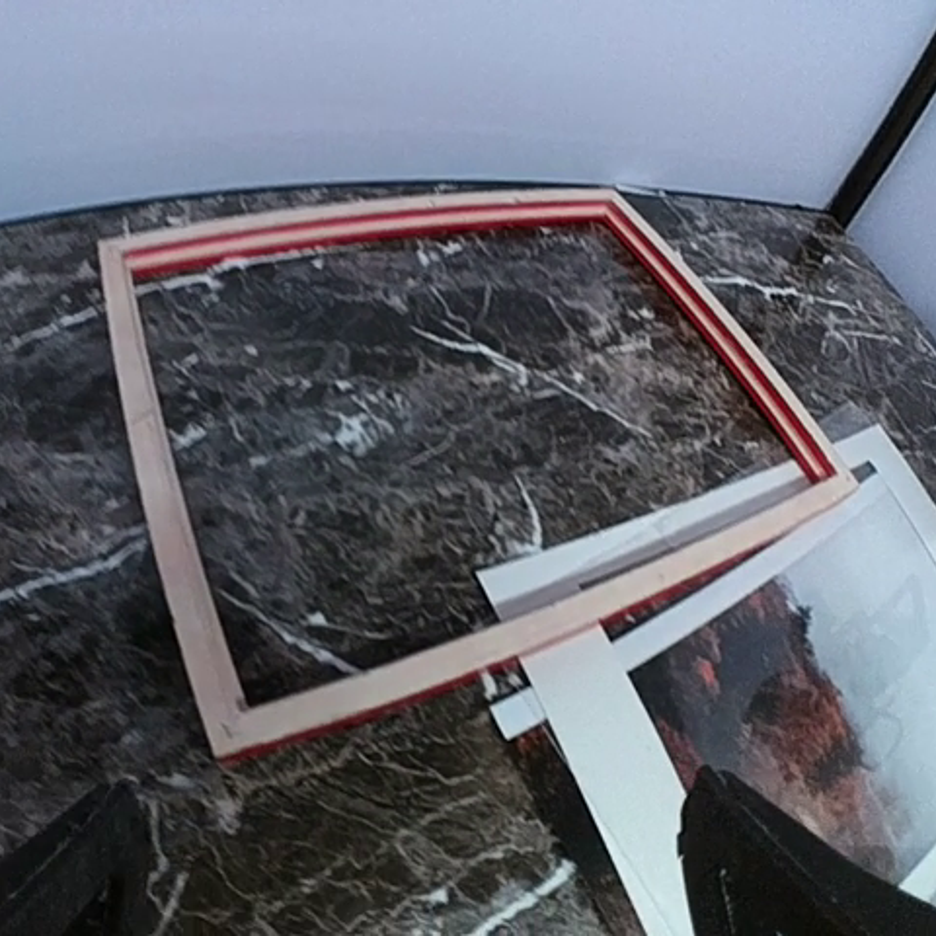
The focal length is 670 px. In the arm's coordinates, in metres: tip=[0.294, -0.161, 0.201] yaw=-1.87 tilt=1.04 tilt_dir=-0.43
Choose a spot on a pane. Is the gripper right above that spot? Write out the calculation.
Pane: at (843, 691)
Going straight down, the gripper lands at: (316, 857)
Offset right in the image ≈ 0.304 m
Offset up in the image ≈ 0.066 m
Image right, in the arm's axes = (cos(yaw), sin(yaw)) = (cos(-1.87), sin(-1.87)) = (-0.295, -0.956)
Image up, in the arm's axes = (-sin(yaw), cos(yaw)) = (0.956, -0.295)
Move = offset right × image right + offset up × image up = 0.304 × (-0.295, -0.956) + 0.066 × (0.956, -0.295) = (-0.027, -0.310) m
Target = tip + move = (0.294, -0.161) + (-0.027, -0.310) = (0.267, -0.471) m
Length of the move = √((-0.027)² + (-0.310)²) = 0.311 m
Lined up (within 0.02 m)? 0.311 ≥ 0.02, so no
